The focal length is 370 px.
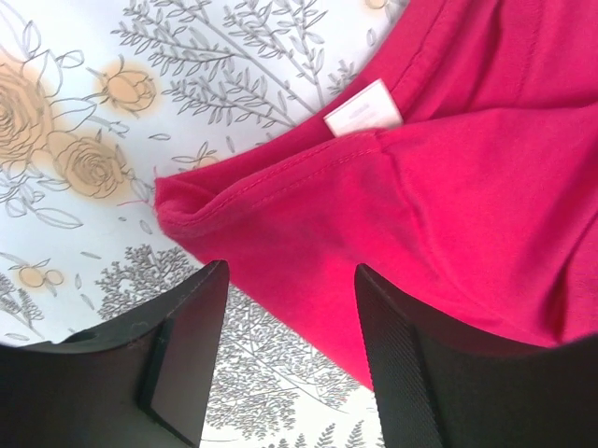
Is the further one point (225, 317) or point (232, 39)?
point (225, 317)

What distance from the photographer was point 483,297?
7.17 inches

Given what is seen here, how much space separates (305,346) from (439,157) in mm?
120

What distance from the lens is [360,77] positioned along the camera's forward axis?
15.2cm

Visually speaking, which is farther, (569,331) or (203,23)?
(569,331)

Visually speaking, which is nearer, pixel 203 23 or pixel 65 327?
pixel 203 23

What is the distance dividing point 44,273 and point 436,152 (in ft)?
0.635

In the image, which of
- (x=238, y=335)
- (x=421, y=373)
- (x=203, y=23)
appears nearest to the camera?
(x=421, y=373)

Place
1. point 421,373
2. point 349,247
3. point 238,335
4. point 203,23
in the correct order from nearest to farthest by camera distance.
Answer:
point 421,373
point 203,23
point 349,247
point 238,335

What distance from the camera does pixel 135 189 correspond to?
166 mm

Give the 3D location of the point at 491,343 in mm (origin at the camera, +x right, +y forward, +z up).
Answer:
(38, 68, -22)

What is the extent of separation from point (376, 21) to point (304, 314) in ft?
0.449

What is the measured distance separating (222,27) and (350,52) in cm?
5.3

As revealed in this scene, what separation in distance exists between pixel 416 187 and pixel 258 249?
0.076 meters

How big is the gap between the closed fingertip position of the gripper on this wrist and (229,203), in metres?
0.037

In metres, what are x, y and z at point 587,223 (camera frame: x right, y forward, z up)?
(0.139, 0.170, 0.002)

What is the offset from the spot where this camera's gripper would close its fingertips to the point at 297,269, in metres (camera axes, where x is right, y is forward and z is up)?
(0.004, 0.028, -0.002)

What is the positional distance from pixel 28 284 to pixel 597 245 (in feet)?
0.917

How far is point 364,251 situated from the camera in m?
0.174

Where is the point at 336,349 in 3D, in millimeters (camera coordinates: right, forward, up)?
(25, 199, -66)

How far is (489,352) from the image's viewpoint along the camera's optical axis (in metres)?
0.061

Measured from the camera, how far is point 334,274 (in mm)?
180

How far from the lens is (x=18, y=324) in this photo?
18.9cm

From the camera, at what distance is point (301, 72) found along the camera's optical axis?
152mm

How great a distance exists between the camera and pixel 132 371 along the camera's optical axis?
0.064 meters

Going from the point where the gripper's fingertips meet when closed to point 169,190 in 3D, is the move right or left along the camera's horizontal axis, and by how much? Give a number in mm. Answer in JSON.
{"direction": "left", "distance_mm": 52}

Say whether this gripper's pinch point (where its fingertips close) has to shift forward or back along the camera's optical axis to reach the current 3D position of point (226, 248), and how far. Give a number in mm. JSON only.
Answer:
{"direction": "forward", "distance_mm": 21}
